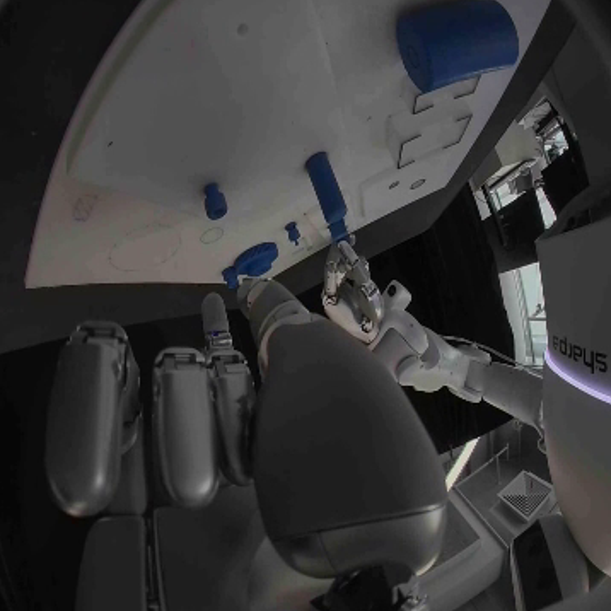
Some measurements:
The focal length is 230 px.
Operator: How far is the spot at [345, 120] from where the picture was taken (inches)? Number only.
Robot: 5.7
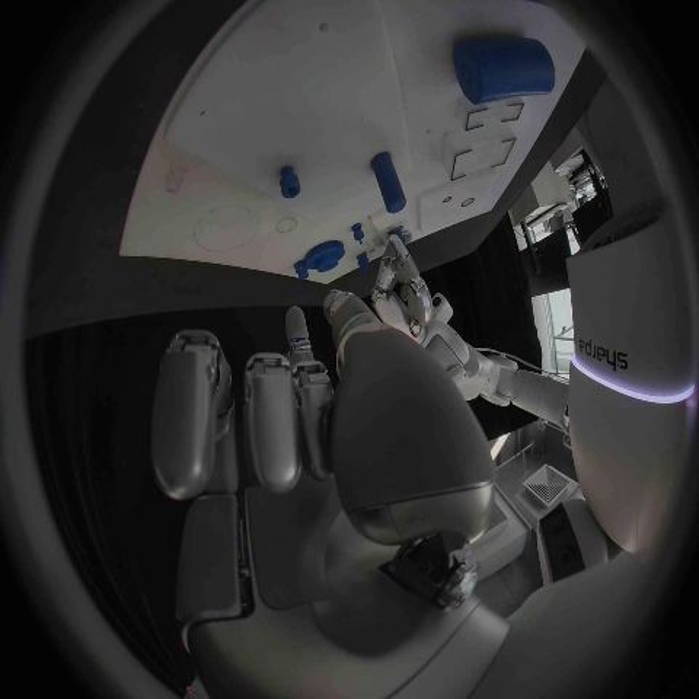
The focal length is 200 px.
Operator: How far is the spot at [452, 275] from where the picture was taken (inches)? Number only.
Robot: 51.5
